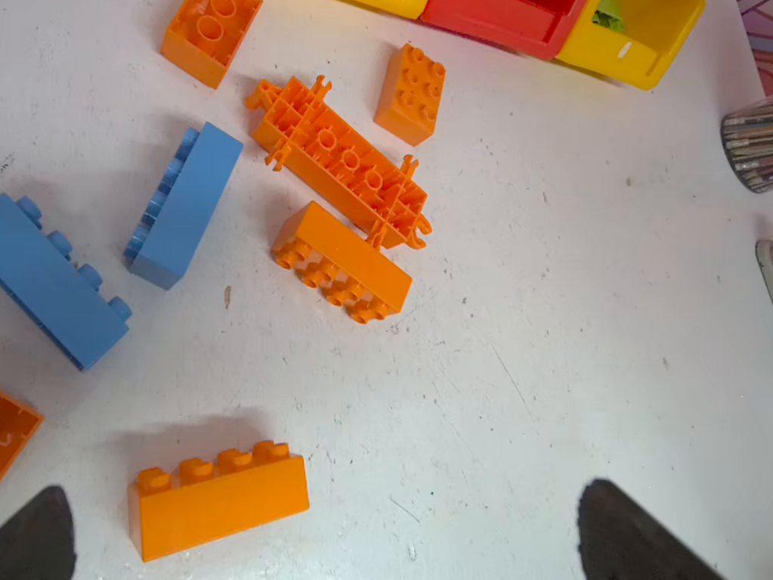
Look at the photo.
If this photo were flipped upside down, would the jagged assembly appear below the orange lego at (x=217, y=502)?
1: yes 2: no
=> 1
Assuming grippers parked at each side edge of the image and the closer one picks things up, will the left gripper pick up the orange lego at (x=217, y=502)?
1: yes 2: no
=> 1
Which way would a fan aimed from the orange lego at (x=217, y=502) at the jagged assembly push the air, left or right as seen by the camera?
1: left 2: right
=> 2
